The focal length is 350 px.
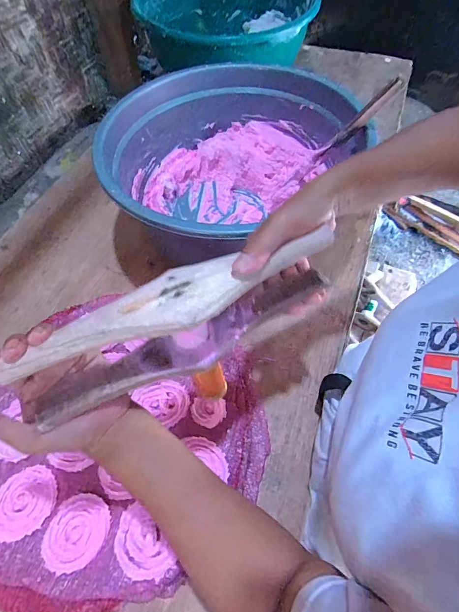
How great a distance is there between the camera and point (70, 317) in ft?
1.79

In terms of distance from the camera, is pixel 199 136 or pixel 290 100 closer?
pixel 290 100

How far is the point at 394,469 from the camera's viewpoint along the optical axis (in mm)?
251

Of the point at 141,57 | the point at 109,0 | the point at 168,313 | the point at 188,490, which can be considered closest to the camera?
the point at 168,313

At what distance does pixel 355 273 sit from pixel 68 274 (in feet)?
1.62

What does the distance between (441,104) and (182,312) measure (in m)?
2.36

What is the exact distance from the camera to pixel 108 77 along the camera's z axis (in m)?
0.98

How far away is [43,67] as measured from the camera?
811 mm

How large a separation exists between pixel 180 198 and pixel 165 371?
470 millimetres

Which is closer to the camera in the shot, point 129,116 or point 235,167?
point 129,116

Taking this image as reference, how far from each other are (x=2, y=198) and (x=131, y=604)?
2.739ft

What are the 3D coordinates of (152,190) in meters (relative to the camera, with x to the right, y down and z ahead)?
(-0.148, -0.222, 0.663)

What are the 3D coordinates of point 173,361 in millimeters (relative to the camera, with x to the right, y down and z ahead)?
(-50, 49, 323)

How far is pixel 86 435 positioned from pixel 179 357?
0.10 m

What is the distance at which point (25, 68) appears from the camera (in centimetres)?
77.2

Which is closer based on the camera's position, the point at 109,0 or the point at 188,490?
the point at 188,490

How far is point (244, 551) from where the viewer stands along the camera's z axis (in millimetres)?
303

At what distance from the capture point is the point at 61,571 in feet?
1.28

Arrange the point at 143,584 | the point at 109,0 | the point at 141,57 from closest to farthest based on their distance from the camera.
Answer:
the point at 143,584 < the point at 109,0 < the point at 141,57

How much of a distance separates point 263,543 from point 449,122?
1.443ft

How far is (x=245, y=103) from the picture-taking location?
2.172ft

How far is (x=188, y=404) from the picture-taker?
1.545 feet

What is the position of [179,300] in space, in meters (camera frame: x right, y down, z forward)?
(-0.040, -0.005, 0.282)
